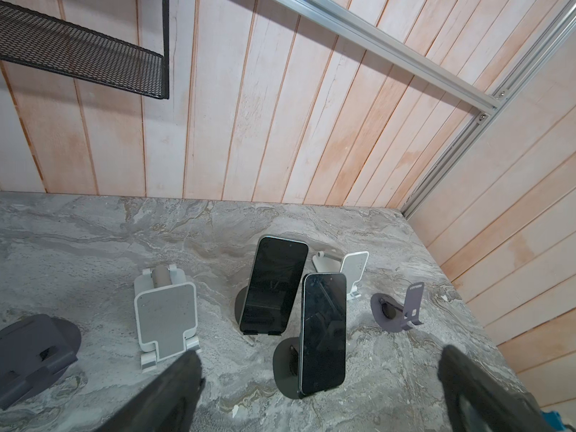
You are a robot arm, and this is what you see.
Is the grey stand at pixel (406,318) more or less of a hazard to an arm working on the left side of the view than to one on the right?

less

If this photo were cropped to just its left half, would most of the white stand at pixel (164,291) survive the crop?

yes

